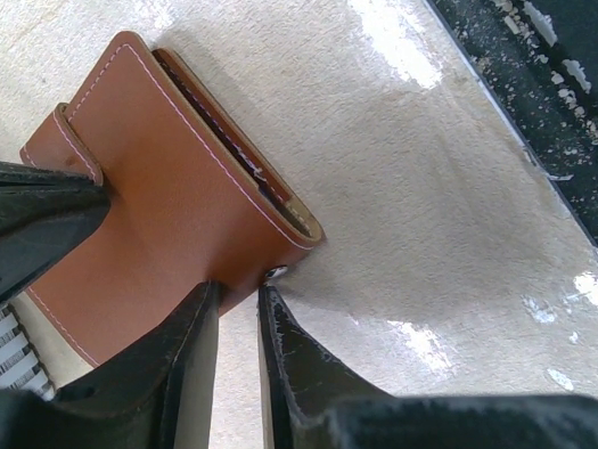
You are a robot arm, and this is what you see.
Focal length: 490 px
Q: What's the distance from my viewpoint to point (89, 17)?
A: About 14.3cm.
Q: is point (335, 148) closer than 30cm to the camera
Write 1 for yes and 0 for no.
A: 1
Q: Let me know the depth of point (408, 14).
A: About 11.5cm.
